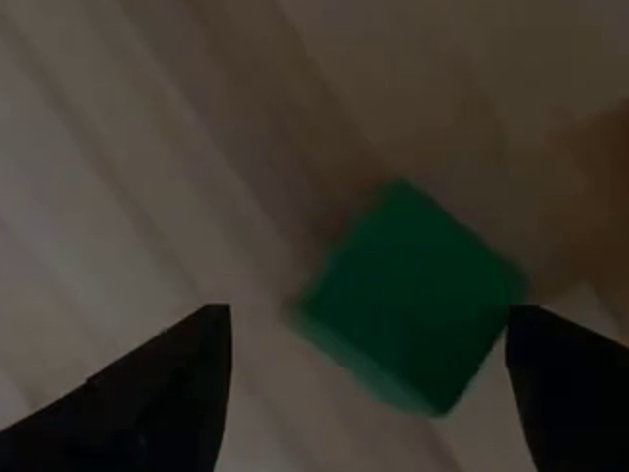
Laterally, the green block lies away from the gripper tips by 4 mm to the right.
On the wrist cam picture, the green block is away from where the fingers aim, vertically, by 10 mm up.
